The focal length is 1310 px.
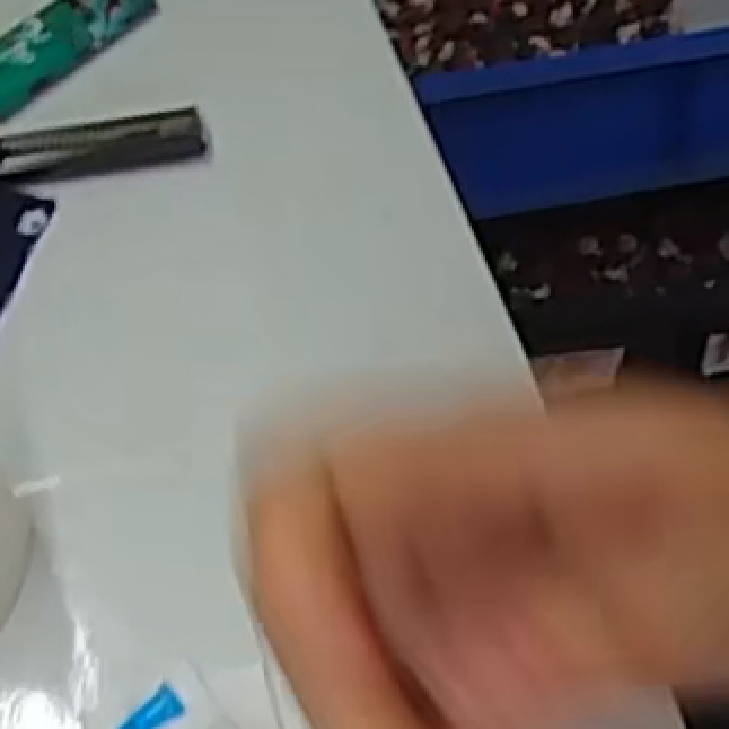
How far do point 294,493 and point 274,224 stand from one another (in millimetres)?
196

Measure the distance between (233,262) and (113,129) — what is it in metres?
0.05

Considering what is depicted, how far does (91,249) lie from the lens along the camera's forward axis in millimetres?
368

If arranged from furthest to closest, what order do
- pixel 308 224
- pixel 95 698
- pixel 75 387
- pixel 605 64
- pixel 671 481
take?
pixel 605 64, pixel 308 224, pixel 75 387, pixel 95 698, pixel 671 481

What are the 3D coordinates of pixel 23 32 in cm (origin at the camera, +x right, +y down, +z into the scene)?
(-10.3, -10.1, 39.6)

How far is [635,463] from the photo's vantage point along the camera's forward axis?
191 millimetres

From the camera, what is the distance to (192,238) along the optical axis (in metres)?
0.38

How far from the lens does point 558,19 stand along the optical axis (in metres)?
1.01

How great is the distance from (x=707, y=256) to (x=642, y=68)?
0.842ft

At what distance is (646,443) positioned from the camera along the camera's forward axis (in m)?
0.19

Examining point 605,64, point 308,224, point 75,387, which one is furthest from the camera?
point 605,64

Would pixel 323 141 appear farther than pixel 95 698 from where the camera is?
Yes

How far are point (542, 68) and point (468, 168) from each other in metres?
0.08

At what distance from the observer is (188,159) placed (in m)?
0.38

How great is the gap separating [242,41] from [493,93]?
433mm

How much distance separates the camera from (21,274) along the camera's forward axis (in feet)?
1.18

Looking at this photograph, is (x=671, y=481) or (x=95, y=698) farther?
(x=95, y=698)

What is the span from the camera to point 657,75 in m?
0.83

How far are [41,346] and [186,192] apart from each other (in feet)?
0.21

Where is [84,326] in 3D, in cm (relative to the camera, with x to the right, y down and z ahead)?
(-7.7, -1.1, 35.8)

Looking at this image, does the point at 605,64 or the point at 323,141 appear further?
the point at 605,64

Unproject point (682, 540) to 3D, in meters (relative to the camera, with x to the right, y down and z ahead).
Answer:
(0.044, 0.024, 0.185)

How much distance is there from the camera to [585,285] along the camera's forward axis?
101.7cm
